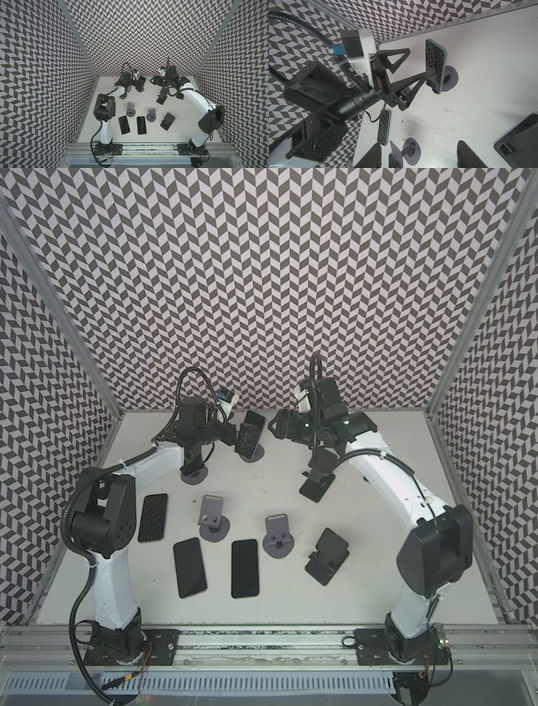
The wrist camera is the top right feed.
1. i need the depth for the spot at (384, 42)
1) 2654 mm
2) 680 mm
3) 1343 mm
2
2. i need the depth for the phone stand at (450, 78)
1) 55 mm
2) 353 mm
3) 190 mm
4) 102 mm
2
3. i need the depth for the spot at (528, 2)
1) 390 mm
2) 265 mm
2
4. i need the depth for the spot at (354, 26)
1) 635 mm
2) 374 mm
1
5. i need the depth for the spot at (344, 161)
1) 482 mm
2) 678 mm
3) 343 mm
2
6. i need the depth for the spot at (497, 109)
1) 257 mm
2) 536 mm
1
